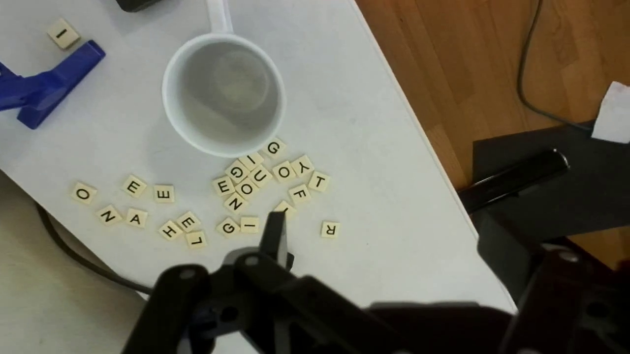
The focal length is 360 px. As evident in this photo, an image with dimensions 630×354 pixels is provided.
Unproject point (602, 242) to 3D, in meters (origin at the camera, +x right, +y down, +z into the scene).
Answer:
(0.962, 0.211, 1.221)

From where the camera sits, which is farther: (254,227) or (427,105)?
(427,105)

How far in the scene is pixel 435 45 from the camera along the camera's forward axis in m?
0.939

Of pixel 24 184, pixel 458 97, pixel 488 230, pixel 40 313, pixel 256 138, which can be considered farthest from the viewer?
pixel 458 97

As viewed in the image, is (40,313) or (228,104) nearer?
(228,104)

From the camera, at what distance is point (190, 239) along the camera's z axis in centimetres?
38.6

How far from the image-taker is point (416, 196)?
0.394 metres

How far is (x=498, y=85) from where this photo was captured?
0.994m

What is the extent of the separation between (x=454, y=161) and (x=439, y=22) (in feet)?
1.298

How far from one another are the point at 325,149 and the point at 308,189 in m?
0.047

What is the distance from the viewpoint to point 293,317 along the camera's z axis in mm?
89

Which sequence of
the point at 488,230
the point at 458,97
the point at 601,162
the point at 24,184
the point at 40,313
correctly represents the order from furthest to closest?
the point at 601,162, the point at 458,97, the point at 40,313, the point at 24,184, the point at 488,230

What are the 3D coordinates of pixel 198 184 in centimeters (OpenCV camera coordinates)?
(-12.0, 0.4, 36.6)

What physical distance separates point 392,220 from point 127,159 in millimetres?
281

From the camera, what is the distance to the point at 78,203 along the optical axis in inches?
14.32

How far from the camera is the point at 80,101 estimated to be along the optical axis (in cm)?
33.0

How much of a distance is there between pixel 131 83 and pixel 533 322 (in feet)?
1.149

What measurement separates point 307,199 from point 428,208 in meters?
0.136

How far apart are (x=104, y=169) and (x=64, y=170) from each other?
3.7 cm

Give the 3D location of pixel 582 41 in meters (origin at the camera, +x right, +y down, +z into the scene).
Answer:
(0.706, -0.371, 0.964)

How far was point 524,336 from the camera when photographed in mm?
74

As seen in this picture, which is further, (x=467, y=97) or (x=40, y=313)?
(x=467, y=97)

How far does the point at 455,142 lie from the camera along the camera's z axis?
1.059m
